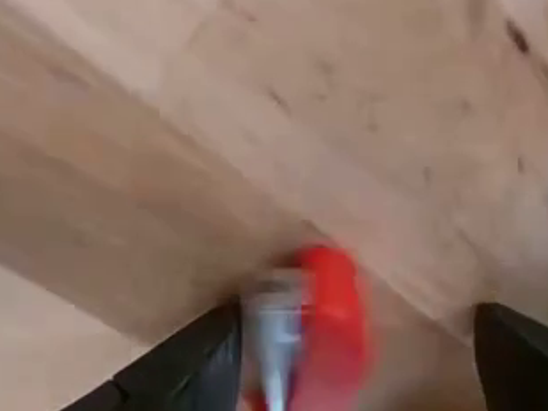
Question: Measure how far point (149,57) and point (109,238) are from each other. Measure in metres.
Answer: 0.036 m

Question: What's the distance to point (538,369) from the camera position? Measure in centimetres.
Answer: 7.9 cm

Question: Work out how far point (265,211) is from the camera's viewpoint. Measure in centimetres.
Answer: 9.8 cm

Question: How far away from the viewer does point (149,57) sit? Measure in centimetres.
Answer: 8.5 cm

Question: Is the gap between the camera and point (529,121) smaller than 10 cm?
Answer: yes

